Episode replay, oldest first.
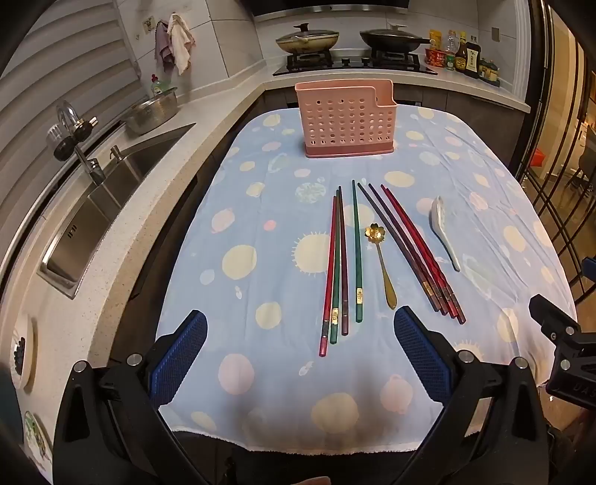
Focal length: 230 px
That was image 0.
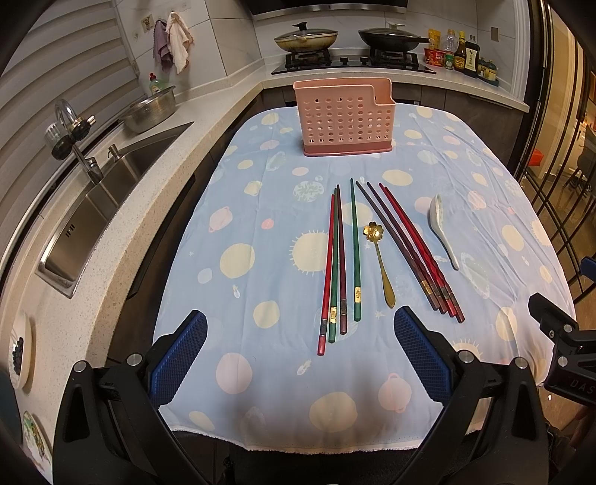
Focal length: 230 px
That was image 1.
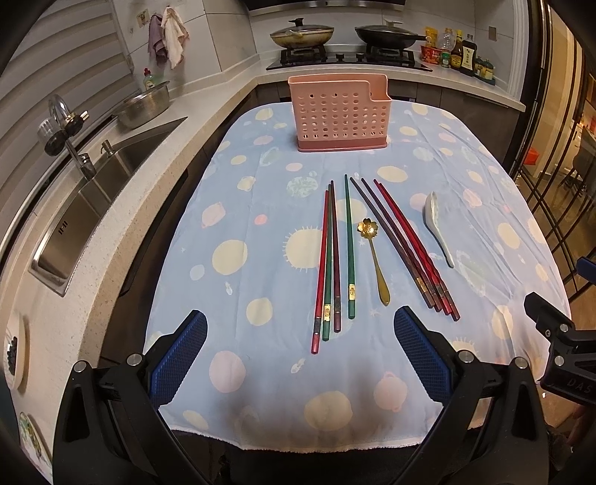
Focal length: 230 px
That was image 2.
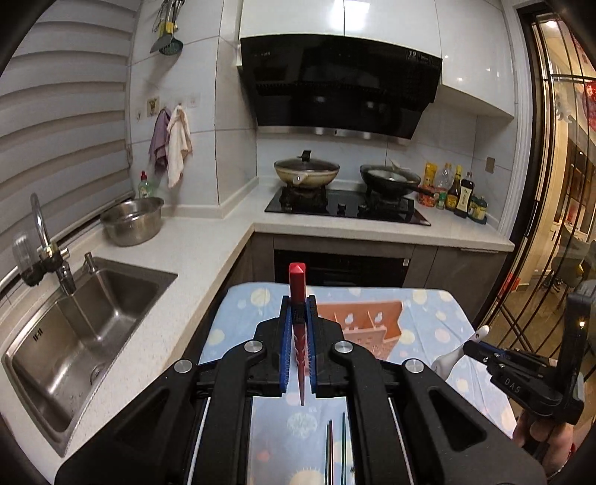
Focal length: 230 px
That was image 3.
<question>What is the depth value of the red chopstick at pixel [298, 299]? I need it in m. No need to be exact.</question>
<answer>0.11</answer>
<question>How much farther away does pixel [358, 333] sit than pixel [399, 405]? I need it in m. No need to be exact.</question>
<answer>0.27</answer>
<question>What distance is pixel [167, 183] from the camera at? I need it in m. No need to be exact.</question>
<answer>0.84</answer>
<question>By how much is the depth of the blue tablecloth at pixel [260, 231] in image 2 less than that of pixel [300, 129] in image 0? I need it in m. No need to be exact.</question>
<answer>0.20</answer>
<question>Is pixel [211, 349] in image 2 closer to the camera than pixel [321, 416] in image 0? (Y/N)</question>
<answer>N.</answer>
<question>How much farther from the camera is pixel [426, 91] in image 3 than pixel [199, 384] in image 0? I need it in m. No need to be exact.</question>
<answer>0.54</answer>
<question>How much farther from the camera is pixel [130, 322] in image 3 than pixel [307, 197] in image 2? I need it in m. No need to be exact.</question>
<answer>0.23</answer>
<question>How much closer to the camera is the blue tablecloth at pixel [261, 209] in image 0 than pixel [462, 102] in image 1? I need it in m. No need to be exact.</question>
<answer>0.31</answer>
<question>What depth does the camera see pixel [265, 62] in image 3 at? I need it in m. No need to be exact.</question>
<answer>0.76</answer>
